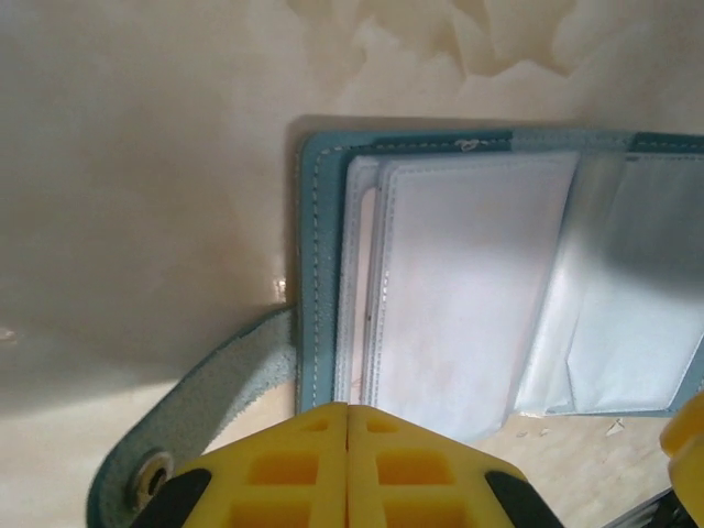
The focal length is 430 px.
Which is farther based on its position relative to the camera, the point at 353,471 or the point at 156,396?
the point at 156,396

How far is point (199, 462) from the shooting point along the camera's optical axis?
6.7cm

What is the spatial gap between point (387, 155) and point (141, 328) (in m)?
0.06

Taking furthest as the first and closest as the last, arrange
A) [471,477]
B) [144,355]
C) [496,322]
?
[496,322] > [144,355] > [471,477]

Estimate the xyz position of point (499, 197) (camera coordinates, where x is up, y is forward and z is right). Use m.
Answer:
(0.017, 0.105, 0.038)

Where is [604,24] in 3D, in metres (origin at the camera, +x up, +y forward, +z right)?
(0.064, 0.113, 0.068)

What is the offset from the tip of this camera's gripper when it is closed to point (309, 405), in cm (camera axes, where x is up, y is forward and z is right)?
(-0.2, 2.0, -1.0)

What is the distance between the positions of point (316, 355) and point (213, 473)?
4.6 cm

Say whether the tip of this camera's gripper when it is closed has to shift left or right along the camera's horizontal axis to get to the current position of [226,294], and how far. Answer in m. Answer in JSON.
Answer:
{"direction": "left", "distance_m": 0.027}

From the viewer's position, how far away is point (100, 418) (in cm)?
9.5

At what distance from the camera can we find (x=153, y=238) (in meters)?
0.09

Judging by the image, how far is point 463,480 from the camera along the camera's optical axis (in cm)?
6.2

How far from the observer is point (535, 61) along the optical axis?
0.11m

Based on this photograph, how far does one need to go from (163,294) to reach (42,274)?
22 mm

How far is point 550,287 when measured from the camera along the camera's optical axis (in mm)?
132

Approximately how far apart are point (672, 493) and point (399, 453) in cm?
36.9

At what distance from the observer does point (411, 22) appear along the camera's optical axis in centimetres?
9.0

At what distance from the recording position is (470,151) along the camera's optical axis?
0.342 ft

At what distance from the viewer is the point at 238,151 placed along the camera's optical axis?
0.09m

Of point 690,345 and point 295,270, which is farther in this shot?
point 690,345

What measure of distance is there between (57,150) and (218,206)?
2.9cm

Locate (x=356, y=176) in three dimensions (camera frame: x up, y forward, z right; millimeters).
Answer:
(19, 91, 3)

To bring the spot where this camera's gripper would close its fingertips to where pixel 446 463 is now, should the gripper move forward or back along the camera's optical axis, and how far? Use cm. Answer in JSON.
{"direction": "back", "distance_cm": 2.6}

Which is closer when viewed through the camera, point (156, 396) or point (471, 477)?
point (471, 477)

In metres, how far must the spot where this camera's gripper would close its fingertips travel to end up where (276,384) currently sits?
0.03

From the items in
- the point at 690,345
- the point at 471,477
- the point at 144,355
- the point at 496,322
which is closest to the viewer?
the point at 471,477

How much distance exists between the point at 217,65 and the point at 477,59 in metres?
0.06
